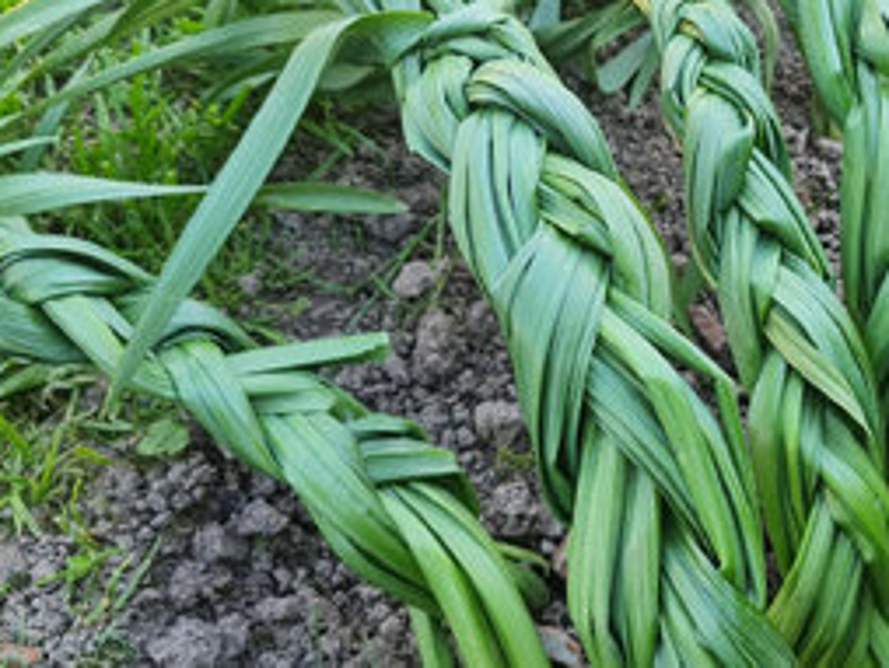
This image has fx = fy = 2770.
From this vantage point, how far off is the plaited foliage seen at x=883, y=187?
A: 293 centimeters
B: 148 centimeters
C: 38 centimeters
D: 75 centimeters
=> D
